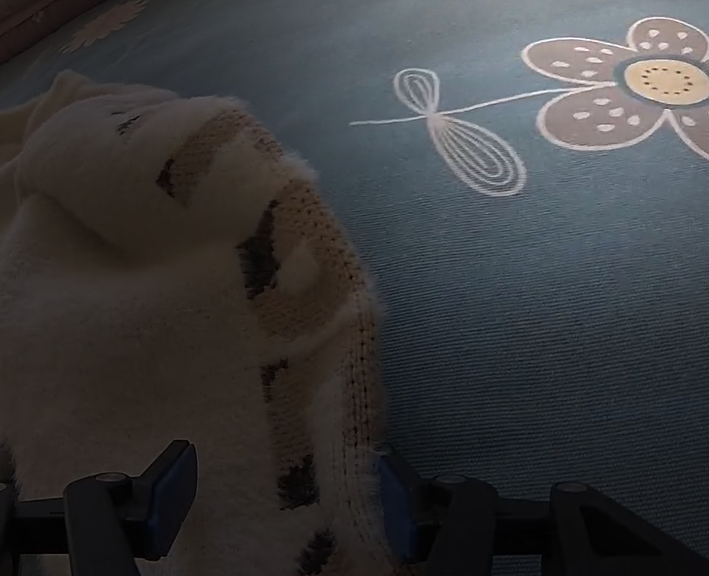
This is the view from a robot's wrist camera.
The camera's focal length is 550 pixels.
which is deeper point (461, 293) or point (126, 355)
point (461, 293)

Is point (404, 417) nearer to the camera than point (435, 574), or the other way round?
point (435, 574)

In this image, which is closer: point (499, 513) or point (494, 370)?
point (499, 513)

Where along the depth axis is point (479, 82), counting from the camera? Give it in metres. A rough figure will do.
0.27 m

